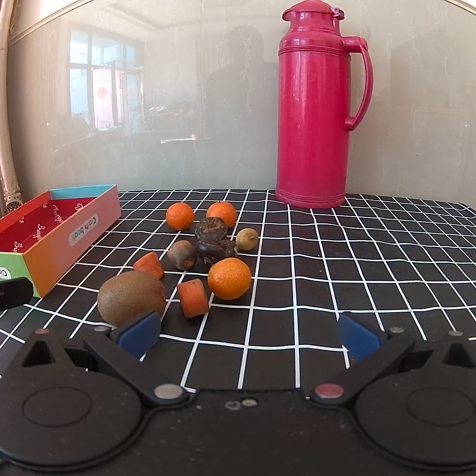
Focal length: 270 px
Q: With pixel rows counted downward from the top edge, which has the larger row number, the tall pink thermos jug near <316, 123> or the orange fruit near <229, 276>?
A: The orange fruit.
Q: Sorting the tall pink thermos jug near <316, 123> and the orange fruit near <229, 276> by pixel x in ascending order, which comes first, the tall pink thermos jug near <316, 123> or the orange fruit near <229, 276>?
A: The orange fruit.
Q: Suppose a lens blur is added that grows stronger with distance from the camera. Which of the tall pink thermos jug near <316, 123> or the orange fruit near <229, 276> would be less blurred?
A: The orange fruit.
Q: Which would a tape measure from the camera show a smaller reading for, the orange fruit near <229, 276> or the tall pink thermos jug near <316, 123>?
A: The orange fruit.
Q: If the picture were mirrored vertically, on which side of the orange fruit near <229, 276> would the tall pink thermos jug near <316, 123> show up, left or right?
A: Right.
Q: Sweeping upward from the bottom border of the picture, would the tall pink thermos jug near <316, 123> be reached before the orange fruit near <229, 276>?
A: No.
